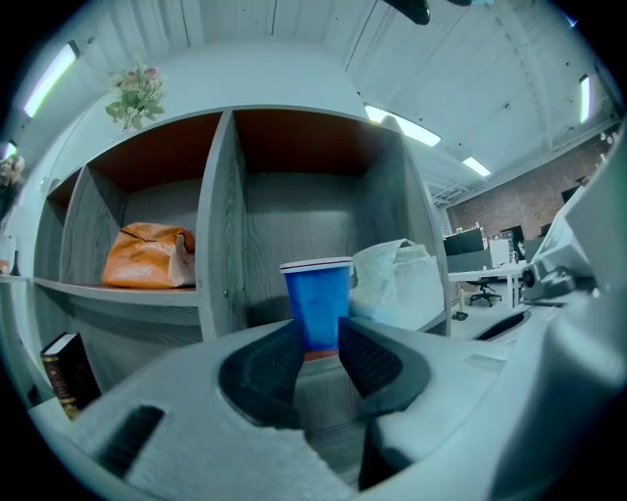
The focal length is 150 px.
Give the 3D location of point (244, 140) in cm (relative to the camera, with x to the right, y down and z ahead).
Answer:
(-10.6, -16.3, 17.8)

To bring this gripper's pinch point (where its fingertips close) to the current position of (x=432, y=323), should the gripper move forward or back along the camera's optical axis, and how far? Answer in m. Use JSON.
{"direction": "forward", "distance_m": 0.021}

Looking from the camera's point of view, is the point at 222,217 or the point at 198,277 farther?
the point at 222,217

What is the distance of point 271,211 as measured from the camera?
0.823ft

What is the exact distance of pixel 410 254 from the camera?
0.139 meters

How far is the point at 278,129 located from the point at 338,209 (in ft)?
0.566

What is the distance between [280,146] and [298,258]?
0.615 ft

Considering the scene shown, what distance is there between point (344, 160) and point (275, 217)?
0.168 meters

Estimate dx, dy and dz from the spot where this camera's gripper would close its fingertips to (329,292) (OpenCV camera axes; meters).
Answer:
(0.004, -0.017, 0.015)

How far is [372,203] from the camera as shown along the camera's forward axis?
0.944 feet

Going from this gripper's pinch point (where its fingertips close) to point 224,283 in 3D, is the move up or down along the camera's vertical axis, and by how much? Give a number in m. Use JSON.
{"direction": "up", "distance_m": 0.021}

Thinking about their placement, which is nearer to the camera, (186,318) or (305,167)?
(186,318)

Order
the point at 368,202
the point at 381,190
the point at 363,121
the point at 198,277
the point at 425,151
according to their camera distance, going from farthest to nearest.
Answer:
the point at 425,151
the point at 368,202
the point at 381,190
the point at 363,121
the point at 198,277

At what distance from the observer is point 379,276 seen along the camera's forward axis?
0.451 feet

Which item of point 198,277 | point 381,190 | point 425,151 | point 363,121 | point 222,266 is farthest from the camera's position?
point 425,151

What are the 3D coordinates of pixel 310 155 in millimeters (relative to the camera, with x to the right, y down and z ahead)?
(-10, -166, 233)

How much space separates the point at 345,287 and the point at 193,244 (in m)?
0.215

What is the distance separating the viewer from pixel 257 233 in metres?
0.239

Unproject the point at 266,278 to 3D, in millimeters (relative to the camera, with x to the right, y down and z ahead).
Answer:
(-79, 46, 230)

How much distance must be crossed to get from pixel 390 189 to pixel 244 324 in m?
0.312

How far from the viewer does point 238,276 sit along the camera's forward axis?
0.574 feet

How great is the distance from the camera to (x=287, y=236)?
0.250 m

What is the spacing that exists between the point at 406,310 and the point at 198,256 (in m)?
0.184

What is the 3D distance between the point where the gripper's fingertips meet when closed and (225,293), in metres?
0.096

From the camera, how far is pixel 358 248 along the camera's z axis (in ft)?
0.903

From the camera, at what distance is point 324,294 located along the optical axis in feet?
0.408
